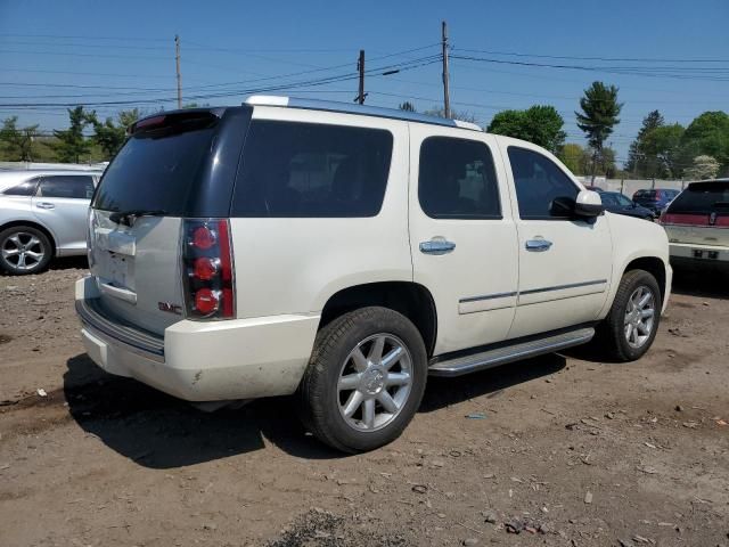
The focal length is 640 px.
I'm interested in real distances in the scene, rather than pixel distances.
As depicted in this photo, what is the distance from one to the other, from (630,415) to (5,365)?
4.83 meters

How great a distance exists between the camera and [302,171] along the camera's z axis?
11.1 ft

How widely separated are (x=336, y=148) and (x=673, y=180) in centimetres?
7386

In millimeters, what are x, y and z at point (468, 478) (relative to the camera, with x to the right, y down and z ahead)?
(562, 1102, 3457)

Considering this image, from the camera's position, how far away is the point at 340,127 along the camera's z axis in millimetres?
3586

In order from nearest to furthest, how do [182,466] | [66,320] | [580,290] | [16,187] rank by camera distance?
[182,466], [580,290], [66,320], [16,187]

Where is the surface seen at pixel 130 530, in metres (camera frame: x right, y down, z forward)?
(-1.06, 1.16, 2.90)

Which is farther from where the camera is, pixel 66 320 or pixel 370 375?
pixel 66 320

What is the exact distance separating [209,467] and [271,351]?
860 millimetres

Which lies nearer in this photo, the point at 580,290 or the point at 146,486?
the point at 146,486

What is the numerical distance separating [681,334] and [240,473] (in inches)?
207

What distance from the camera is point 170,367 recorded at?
3039 mm

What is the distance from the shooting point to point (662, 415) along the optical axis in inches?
175

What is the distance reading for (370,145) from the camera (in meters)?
3.68

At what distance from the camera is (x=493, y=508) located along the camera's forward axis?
314cm

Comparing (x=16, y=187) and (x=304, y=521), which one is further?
(x=16, y=187)

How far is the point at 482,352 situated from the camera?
4309 millimetres

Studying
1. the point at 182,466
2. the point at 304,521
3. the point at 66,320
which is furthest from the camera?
the point at 66,320

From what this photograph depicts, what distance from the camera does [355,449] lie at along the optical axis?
361cm

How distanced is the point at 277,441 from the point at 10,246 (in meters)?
7.77

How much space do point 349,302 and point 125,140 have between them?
1.85m

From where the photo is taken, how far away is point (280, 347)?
3.19 meters

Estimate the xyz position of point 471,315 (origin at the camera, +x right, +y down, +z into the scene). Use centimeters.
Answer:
(68, 26, 407)
